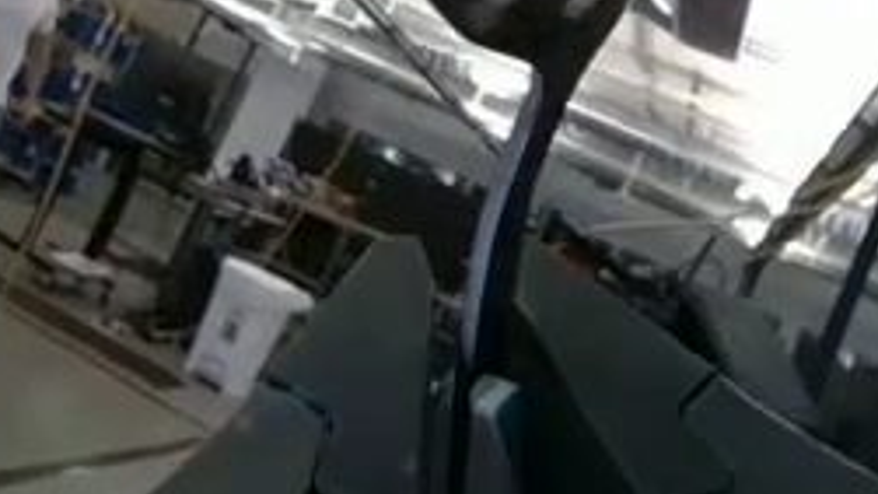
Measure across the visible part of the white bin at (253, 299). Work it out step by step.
True size ≈ 57.2 cm
Edge pixels: (216, 387), (273, 274)
Size in pixels = sqrt((273 - 216)^2 + (387 - 274)^2) = 127 px
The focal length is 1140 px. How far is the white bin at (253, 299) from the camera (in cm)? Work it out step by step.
Depth = focal length * true size / size in pixels = 1140 * 57.2 / 127 = 513.4 cm
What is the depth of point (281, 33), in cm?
568.1
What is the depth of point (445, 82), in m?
5.598
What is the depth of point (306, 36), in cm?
567.1
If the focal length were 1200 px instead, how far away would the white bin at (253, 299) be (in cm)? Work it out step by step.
Depth = focal length * true size / size in pixels = 1200 * 57.2 / 127 = 540.5 cm
